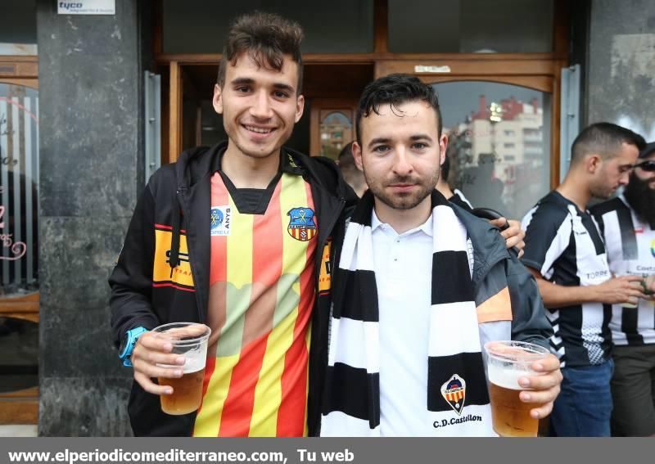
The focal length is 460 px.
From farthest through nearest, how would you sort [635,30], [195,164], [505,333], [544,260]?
[635,30] > [544,260] > [195,164] > [505,333]

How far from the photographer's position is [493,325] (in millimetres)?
1599

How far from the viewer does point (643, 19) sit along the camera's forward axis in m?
3.61

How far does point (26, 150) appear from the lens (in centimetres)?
399

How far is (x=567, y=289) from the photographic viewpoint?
2.73 metres

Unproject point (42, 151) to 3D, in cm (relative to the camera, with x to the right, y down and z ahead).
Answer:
(-227, -64, 367)

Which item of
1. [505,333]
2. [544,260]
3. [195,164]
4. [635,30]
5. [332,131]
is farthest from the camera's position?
[332,131]

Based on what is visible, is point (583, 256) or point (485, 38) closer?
point (583, 256)

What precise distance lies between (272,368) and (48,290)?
2.84 meters

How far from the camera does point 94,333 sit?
3686mm

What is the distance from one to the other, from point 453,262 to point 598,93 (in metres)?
2.87

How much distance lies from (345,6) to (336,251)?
3129 mm

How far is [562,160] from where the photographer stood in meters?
3.96

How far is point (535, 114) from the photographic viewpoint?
413cm

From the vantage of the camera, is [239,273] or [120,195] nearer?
[239,273]

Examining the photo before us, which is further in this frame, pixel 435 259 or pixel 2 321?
pixel 2 321

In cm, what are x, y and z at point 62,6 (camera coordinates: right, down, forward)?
(-209, -179, 364)

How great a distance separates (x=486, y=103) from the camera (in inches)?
162

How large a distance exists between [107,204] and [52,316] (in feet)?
3.27

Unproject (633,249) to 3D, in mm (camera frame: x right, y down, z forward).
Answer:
(1990, 112, 2998)

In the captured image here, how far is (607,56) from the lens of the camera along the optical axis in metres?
3.61

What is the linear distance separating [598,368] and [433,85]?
256cm

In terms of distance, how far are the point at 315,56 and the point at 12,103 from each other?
8.66 feet
